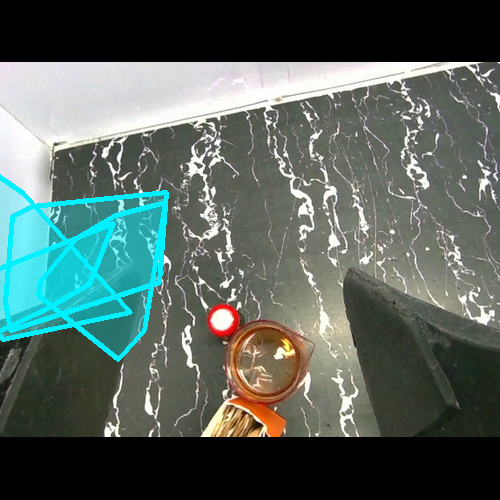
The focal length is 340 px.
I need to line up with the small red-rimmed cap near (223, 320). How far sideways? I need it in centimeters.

left by 2.2

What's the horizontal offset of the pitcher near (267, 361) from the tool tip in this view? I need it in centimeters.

right by 3.0

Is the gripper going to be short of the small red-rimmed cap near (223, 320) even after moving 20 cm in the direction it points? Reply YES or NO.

NO

